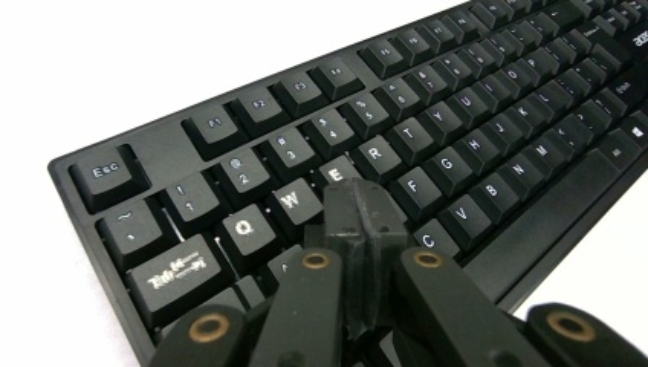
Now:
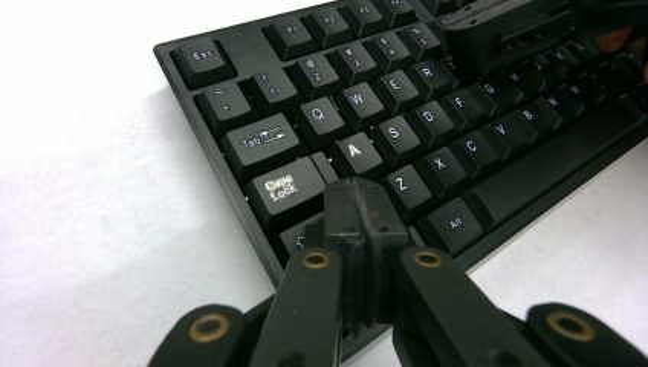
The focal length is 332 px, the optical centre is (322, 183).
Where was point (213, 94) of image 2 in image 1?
[116, 220]
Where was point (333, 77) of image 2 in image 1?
[263, 176]
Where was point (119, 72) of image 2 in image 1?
[19, 186]
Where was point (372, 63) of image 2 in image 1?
[309, 152]
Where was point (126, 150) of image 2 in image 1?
[20, 288]
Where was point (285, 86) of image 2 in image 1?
[204, 196]
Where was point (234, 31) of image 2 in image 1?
[147, 130]
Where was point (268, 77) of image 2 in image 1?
[184, 188]
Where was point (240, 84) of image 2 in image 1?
[152, 199]
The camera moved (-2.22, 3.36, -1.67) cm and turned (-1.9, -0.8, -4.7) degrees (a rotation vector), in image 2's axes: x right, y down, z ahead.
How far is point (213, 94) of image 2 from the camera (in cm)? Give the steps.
Same point in image 1: (116, 220)
Lens distortion: small
Corrected for the turn = (116, 220) rotated by (1.9, 0.8, 4.7) degrees = (121, 192)
Shift in y = 192 - 94 = 98 px
Pixels from centre = 192 - 183 = 9 px
Depth = (focal length · move down - pixels from centre · move ahead) / shift = (332 · 3.36 - 9 · (-1.67)) / 98 = (1115.52 - (-15.03)) / 98 = 1130.55 / 98 = 11.5 cm
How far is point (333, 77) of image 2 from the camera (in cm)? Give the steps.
Same point in image 1: (263, 176)
Lens distortion: small
Corrected for the turn = (263, 176) rotated by (1.9, 0.8, 4.7) degrees = (269, 160)
Shift in y = 160 - 77 = 83 px
Pixels from centre = 160 - 183 = -23 px
Depth = (focal length · move down - pixels from centre · move ahead) / shift = (332 · 3.36 - (-23) · (-1.67)) / 83 = (1115.52 - 38.41) / 83 = 1077.11 / 83 = 13.0 cm
